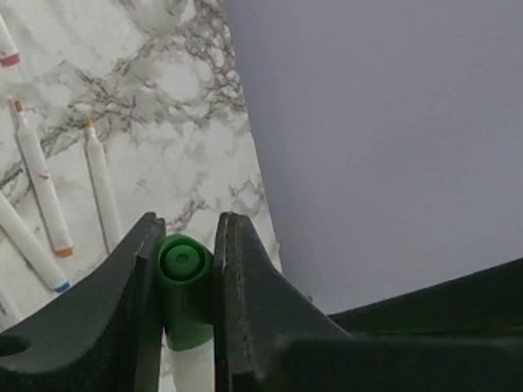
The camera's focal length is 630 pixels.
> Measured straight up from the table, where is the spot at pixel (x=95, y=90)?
0.0 cm
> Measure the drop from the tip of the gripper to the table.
23.4 cm
